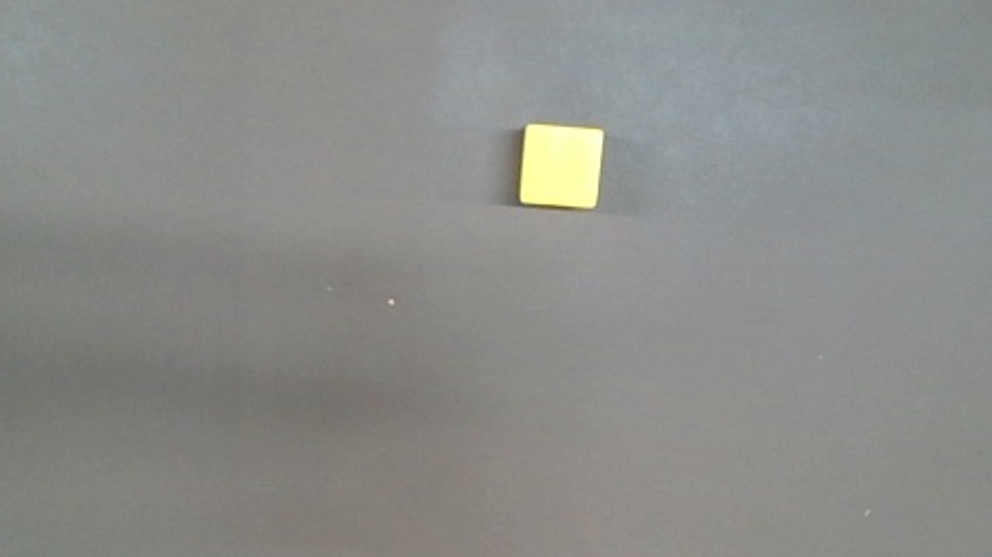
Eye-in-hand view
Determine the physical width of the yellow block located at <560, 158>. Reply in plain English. My estimate is 0.050 metres.
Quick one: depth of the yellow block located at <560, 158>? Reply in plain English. Looks like 0.536 metres.
